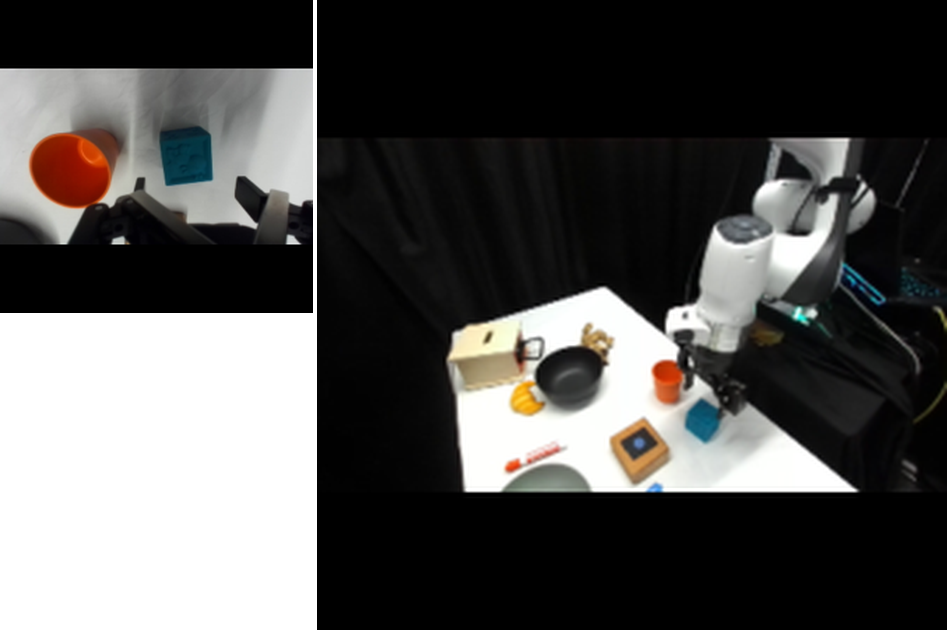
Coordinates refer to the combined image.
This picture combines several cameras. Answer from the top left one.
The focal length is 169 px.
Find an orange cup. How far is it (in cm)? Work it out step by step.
Position in the image: (72, 168)
Endpoints: (70, 134), (70, 207)
Size in pixels = 207 - 134 = 73 px
Real size ≈ 8.6 cm
Distance = focal length · real size / size in pixels = 169 · 8.6 / 73 = 19.9 cm
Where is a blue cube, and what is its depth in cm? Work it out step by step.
Position in the image: (186, 155)
Endpoints: (163, 158), (211, 152)
Size in pixels = √((211 - 163)² + (158 - 152)²) = 48 px
Real size ≈ 5.3 cm
Distance = focal length · real size / size in pixels = 169 · 5.3 / 48 = 18.7 cm
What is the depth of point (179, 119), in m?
0.223
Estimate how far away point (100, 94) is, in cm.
21.6
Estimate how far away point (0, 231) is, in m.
0.238
